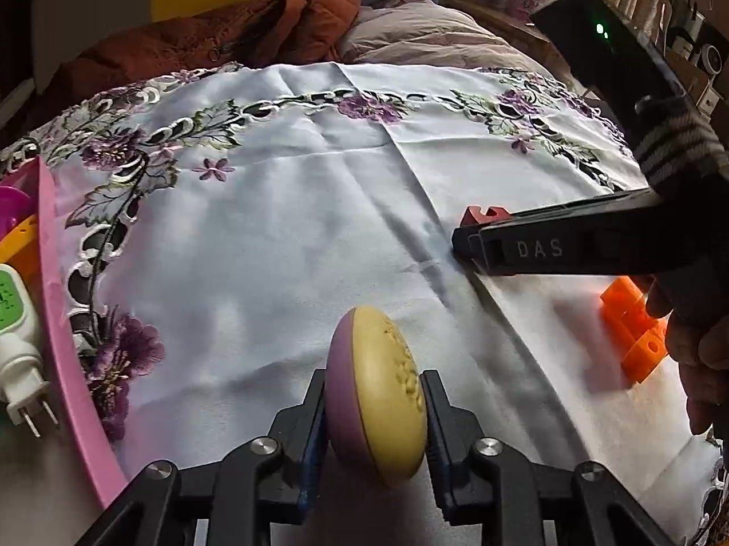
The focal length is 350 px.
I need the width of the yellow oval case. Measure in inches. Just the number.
1.1
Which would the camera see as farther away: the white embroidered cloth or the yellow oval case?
white embroidered cloth
